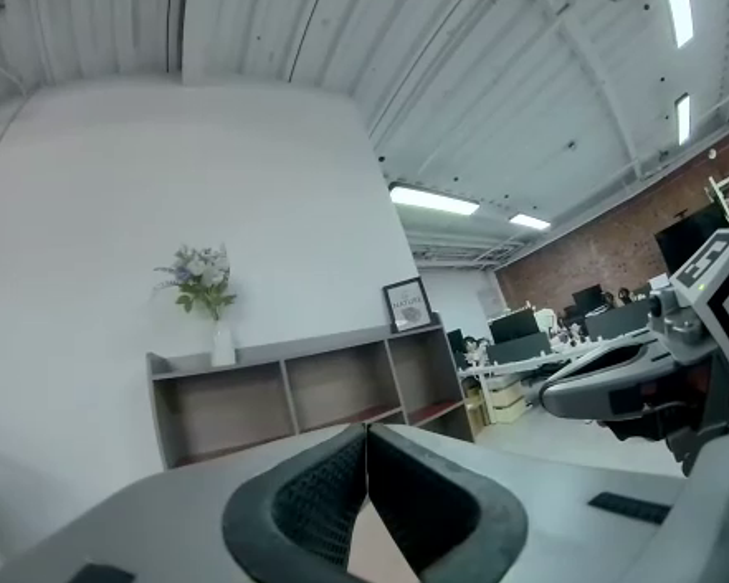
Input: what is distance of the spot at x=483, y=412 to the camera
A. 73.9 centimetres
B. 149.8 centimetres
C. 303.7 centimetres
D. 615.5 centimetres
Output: C
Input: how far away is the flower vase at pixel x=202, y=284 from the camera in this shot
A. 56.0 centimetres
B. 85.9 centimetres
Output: A
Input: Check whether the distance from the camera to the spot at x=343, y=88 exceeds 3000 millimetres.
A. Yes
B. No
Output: B
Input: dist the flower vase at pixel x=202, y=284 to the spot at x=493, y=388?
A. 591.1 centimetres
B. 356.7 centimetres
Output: B
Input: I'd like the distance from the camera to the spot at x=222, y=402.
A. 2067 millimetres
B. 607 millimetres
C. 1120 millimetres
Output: B
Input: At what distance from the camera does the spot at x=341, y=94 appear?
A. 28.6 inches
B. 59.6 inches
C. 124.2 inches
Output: B
